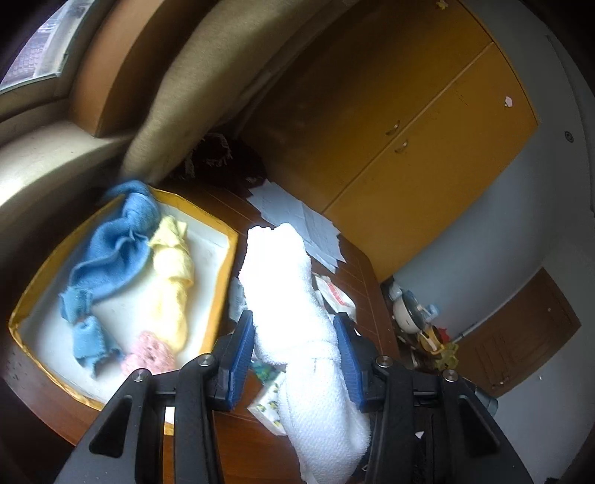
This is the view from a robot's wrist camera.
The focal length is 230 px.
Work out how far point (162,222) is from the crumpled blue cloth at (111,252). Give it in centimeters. 8.5 cm.
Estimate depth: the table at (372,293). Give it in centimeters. 67.6 cm.
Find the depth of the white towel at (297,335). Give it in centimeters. 10.3 cm.
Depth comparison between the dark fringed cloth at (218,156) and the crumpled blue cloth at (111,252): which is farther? The dark fringed cloth.
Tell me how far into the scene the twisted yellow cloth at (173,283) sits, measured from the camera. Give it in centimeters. 22.3 cm.
